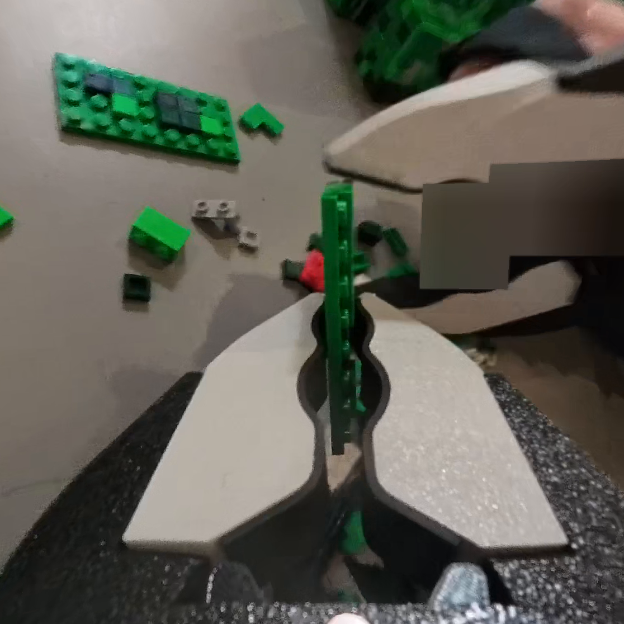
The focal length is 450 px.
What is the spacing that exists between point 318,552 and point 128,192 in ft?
0.454

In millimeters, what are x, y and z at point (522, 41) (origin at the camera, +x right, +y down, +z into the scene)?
(58, -73, 122)

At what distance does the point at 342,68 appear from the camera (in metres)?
0.269

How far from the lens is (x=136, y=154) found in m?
0.173

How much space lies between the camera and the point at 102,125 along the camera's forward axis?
0.164 metres

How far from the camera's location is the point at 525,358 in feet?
0.812

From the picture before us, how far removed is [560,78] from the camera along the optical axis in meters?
0.103

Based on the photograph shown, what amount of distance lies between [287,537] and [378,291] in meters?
0.094

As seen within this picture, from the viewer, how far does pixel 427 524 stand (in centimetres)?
6.4

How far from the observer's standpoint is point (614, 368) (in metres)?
0.298

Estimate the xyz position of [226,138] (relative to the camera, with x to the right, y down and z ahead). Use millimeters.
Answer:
(-35, -72, 194)

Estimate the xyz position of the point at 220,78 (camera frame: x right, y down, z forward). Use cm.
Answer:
(-4.0, -10.5, 21.2)

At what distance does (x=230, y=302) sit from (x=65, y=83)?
93mm

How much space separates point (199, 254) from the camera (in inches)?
6.64

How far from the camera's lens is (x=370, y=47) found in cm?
26.5
